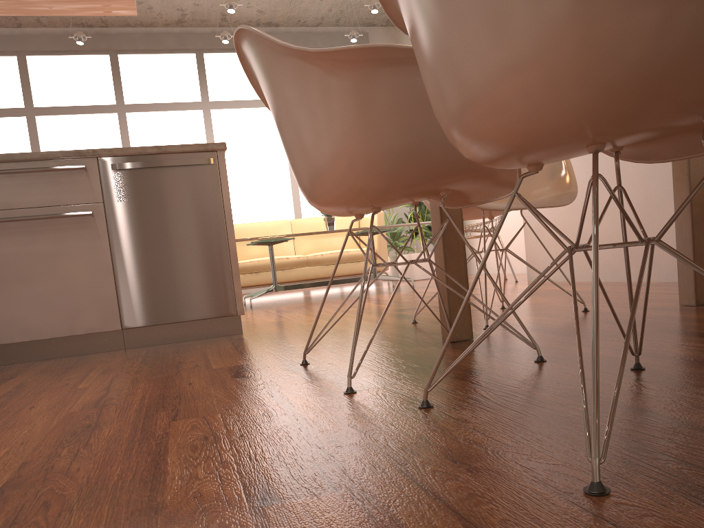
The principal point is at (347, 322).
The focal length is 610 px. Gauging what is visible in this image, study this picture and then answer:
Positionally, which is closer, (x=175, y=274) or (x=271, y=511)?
(x=271, y=511)

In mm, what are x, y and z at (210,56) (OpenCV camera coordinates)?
(-1723, -3364, 7648)

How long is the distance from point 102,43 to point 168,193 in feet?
18.7

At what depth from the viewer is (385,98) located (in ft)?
4.27

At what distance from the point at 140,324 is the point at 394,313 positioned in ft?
4.05

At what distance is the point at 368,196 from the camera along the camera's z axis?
141cm

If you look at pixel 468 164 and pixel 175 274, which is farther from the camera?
pixel 175 274

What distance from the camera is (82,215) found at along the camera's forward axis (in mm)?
2637

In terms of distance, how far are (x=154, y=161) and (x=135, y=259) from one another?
0.45 meters

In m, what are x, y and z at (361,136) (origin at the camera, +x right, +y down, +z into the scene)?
(0.03, -0.41, 1.33)

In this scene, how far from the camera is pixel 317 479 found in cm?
82

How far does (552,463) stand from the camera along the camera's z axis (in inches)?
30.9

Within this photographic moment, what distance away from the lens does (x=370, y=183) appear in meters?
1.38

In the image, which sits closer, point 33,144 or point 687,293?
point 687,293

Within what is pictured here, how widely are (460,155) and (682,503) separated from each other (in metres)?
0.95

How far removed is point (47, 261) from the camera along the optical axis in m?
2.65

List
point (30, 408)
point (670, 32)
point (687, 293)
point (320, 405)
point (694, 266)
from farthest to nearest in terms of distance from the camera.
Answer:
point (687, 293)
point (30, 408)
point (320, 405)
point (694, 266)
point (670, 32)

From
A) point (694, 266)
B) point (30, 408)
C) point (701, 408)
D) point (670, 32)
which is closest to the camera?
point (670, 32)

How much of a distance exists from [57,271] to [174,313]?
525 mm

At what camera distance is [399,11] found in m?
1.07

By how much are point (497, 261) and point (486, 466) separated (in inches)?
78.1

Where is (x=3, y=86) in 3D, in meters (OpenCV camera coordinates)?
(-4.00, -2.76, 7.07)

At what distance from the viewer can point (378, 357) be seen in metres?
1.77
